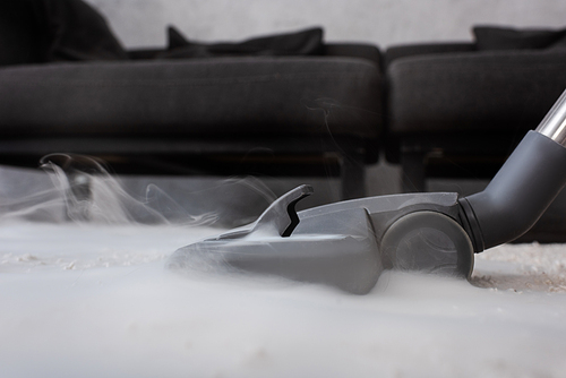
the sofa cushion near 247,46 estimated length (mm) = 412
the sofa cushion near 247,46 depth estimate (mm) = 1194
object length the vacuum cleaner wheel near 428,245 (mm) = 74
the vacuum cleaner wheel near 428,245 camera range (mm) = 394
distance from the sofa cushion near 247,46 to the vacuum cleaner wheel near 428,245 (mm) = 918
